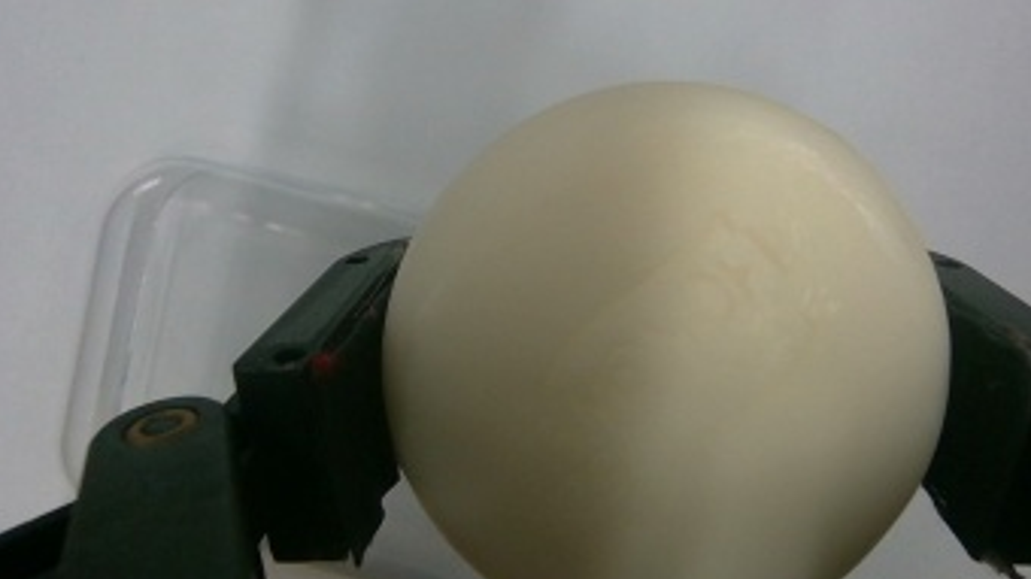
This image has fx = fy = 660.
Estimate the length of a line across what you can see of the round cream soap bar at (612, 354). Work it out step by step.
Real span ~ 6.4 cm
Opposite edges: (386, 354), (947, 354)
Span in pixels = 947 - 386 = 561 px
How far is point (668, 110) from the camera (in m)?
0.07
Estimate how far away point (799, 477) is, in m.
0.07
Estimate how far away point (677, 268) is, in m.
0.07
